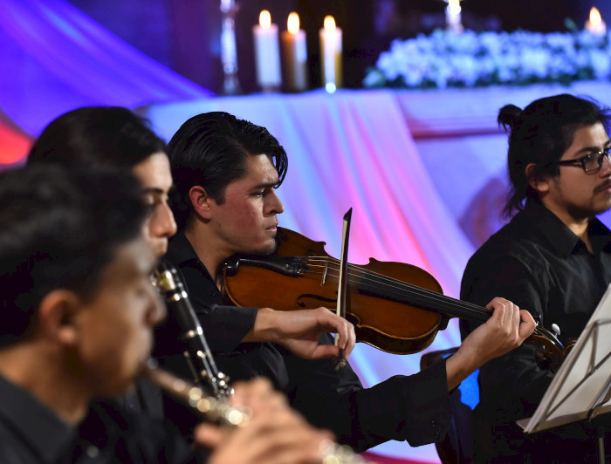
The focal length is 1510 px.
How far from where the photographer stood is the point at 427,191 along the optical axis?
721cm

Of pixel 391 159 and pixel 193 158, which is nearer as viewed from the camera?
pixel 193 158

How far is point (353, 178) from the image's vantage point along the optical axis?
6.97m

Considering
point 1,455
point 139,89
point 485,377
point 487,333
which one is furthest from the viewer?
point 139,89

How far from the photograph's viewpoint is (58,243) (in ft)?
5.93

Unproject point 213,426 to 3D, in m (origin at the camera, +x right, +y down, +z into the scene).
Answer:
(-0.12, 0.25, 1.94)

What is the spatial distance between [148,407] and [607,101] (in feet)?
16.5

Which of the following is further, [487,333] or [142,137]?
[487,333]

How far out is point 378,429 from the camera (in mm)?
3635

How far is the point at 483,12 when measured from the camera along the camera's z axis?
9.86m

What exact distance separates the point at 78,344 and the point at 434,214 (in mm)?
5481

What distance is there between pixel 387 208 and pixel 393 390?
11.5ft

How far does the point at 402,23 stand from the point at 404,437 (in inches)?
238

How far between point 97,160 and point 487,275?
6.84 ft

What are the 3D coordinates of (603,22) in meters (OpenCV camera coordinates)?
(1.99, -1.40, 10.09)

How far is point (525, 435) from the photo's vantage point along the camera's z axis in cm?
429

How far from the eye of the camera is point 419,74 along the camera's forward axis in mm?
7453

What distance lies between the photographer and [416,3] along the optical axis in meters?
9.62

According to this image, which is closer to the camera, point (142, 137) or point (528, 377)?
point (142, 137)

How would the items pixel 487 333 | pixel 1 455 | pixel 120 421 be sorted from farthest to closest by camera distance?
pixel 487 333
pixel 120 421
pixel 1 455

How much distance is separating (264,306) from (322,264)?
0.23 metres

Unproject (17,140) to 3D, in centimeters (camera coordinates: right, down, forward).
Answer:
(-113, -36, 594)

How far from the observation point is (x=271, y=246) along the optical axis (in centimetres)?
395
